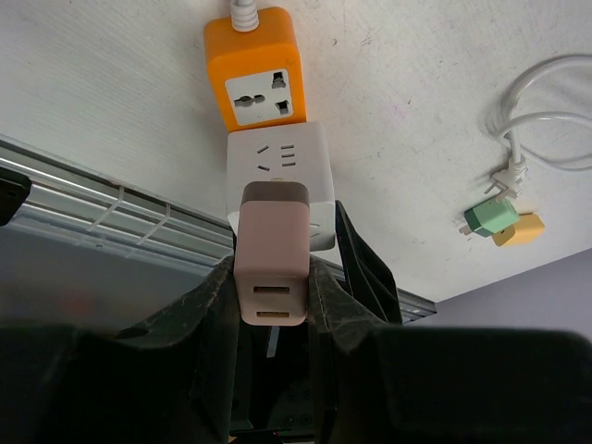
Prompt: Before I do anything, I need to know how wide the plug at x=253, y=65 is. Roughly is fine. Tell me briefly.
Response: Width-wise, the plug at x=253, y=65 comes in at 5 cm.

Prompt: the depth at the plug at x=253, y=65? Roughly is fine. Tell me briefly.
Response: The plug at x=253, y=65 has a depth from the camera of 18 cm.

